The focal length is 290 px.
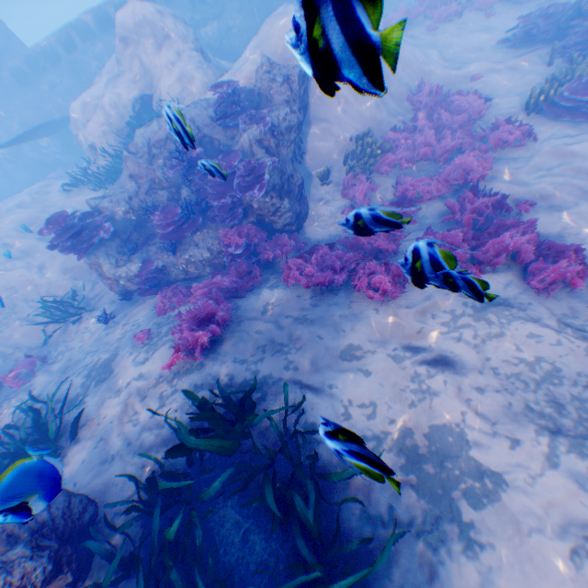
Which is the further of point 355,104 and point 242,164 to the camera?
point 355,104

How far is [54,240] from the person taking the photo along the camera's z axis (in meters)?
8.27

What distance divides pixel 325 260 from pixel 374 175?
4.70 metres

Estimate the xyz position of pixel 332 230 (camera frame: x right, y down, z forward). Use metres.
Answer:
(1.11, -1.87, 8.59)

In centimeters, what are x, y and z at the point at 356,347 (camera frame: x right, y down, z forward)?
(114, 97, 532)

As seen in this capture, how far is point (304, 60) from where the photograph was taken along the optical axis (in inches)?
40.6

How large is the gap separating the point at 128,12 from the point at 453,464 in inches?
733

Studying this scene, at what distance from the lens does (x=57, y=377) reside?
315 inches

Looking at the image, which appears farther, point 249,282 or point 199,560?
point 249,282

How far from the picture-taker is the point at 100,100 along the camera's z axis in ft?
42.8

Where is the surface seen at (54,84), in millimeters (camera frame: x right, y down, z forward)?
(-14844, -13020, 18234)

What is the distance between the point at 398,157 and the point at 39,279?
43.2 ft

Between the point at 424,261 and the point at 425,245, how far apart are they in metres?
0.16

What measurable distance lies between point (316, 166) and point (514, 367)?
826 centimetres

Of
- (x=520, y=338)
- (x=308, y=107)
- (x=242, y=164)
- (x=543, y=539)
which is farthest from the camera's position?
(x=308, y=107)

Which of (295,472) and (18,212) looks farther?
(18,212)

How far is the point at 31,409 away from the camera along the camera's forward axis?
247 inches

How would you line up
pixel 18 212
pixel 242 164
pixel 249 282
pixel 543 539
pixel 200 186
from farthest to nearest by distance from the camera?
pixel 18 212, pixel 200 186, pixel 242 164, pixel 249 282, pixel 543 539

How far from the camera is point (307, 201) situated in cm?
982

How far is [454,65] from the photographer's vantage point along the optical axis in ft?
38.8

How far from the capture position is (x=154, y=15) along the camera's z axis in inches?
482

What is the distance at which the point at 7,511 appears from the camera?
247 centimetres

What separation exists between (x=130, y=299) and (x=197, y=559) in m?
7.81
